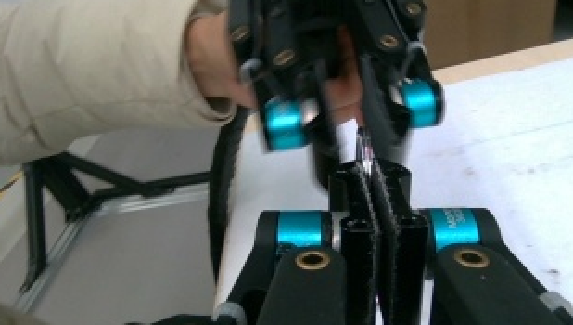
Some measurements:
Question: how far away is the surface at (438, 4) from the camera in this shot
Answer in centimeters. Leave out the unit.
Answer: 176.9

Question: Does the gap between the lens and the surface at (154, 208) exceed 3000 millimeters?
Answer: no

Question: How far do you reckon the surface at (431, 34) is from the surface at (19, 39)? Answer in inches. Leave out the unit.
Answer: 72.8

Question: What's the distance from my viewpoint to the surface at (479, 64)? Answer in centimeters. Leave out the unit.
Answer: 57.9

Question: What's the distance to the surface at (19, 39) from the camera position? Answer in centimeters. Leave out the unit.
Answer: 28.4

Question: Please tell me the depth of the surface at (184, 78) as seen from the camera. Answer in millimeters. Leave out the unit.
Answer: 251

